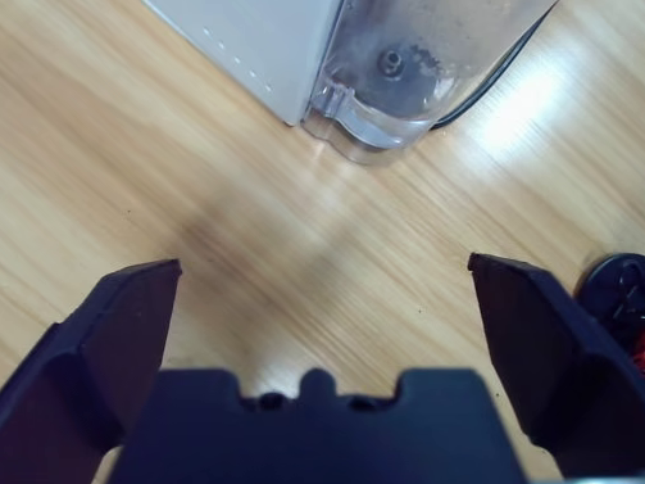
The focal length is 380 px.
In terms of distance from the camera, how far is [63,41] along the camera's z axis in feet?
0.767

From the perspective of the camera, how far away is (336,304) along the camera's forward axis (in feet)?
0.770

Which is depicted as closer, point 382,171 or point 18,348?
point 18,348

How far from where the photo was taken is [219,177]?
0.236 metres

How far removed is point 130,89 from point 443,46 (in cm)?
18.0

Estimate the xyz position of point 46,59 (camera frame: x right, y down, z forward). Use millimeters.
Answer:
(-161, -106, 229)

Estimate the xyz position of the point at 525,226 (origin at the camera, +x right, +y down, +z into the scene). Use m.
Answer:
(0.148, -0.011, 0.283)

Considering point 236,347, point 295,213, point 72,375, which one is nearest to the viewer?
point 72,375

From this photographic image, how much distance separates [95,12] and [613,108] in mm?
394

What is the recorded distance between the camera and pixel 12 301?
19.3 cm

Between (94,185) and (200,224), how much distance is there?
0.202ft

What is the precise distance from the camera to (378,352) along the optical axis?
234mm

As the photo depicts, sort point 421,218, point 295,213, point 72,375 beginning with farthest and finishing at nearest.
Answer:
point 421,218 → point 295,213 → point 72,375

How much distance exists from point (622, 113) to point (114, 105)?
15.34 inches

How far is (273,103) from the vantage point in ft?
0.803

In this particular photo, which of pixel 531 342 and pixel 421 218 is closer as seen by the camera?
pixel 531 342

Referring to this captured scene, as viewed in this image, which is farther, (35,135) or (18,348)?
(35,135)

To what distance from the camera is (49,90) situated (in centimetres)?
22.5

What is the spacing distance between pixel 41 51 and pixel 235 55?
0.374 feet

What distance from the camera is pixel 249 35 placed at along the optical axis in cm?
21.0

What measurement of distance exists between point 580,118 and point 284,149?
0.245m

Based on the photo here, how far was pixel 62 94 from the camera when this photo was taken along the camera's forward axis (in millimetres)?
226

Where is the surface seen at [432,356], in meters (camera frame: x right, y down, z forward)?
(0.071, 0.074, 0.242)
